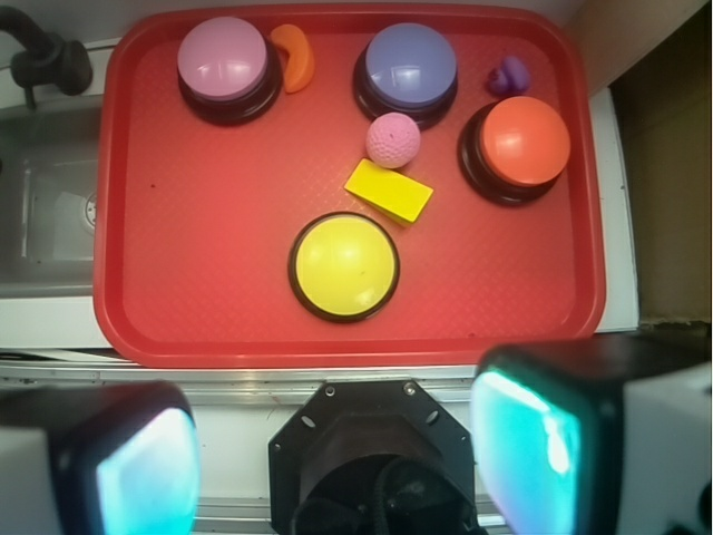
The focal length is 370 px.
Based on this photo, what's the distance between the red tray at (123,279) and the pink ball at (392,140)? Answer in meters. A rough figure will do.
0.24 meters.
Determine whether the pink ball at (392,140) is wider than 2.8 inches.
No.
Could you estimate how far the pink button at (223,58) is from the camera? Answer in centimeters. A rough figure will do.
28 centimeters.
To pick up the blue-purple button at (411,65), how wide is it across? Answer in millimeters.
81 millimeters.
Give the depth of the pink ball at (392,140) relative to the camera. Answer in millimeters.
268 millimeters.
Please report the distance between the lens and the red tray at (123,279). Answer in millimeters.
293 millimeters.
